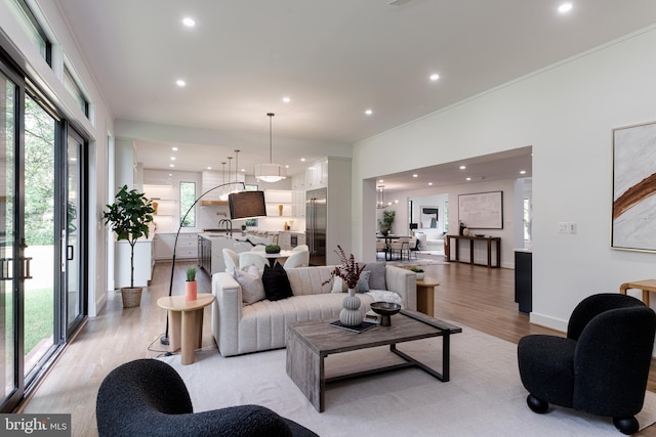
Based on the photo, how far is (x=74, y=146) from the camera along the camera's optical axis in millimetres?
4168

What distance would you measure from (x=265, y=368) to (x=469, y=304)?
3.63 metres

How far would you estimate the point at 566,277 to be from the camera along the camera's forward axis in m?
4.02

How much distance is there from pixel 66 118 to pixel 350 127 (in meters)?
4.54

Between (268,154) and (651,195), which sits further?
(268,154)

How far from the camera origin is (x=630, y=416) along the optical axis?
2162mm

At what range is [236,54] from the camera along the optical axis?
382 cm

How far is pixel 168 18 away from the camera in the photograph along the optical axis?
10.4ft

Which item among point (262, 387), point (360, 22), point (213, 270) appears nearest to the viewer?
point (262, 387)

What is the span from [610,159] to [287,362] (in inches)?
152

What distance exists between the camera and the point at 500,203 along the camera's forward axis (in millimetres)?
10211

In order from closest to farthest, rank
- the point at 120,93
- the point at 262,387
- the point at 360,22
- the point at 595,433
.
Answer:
the point at 595,433, the point at 262,387, the point at 360,22, the point at 120,93

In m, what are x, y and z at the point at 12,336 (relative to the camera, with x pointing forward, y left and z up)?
(2.35, 2.15, -0.80)

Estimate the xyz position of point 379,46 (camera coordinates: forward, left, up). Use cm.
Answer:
(365, -55, 182)

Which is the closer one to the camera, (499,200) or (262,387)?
(262,387)

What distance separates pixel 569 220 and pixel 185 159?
27.3ft

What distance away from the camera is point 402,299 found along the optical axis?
164 inches

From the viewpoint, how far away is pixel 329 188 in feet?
26.5

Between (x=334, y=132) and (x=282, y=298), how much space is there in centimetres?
429

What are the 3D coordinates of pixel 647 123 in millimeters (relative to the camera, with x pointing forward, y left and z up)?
(3324, -3082, 920)

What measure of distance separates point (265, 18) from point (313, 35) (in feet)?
1.65

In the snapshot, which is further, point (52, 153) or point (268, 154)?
point (268, 154)

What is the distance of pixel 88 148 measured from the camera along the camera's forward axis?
4570 millimetres
